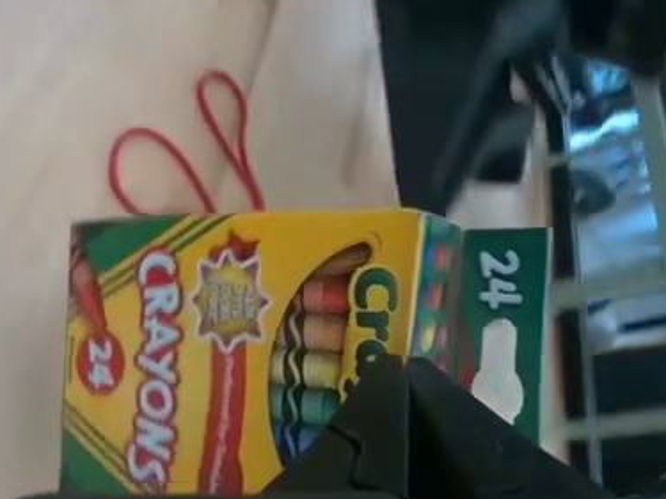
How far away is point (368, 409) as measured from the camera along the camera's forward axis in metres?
0.080

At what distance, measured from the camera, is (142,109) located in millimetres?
236

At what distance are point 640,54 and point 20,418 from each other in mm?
246

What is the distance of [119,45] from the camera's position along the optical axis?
0.237m

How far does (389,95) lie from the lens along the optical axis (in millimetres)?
176

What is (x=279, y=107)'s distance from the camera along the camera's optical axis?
1.001 ft

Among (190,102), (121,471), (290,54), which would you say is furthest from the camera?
(290,54)

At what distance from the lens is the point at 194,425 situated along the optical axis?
0.128m

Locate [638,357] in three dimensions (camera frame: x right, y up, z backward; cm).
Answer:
(123.6, -43.8, -225.0)

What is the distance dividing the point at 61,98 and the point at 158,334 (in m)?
0.118

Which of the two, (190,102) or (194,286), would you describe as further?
(190,102)

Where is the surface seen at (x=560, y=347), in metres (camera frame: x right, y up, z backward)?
(0.212, -0.091, -0.524)

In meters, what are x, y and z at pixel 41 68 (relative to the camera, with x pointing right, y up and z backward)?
(-0.101, 0.063, -0.207)

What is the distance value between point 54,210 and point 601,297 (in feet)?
0.816

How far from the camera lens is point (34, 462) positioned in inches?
6.61

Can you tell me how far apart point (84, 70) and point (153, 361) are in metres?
0.136

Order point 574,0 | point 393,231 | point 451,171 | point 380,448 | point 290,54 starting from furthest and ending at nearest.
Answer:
point 290,54, point 574,0, point 451,171, point 393,231, point 380,448

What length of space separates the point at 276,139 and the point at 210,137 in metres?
0.043

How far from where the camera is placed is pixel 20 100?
0.198m

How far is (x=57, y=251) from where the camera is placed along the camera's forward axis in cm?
19.2

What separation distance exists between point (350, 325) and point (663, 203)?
238mm

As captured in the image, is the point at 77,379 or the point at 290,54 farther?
the point at 290,54

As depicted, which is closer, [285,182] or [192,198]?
[192,198]
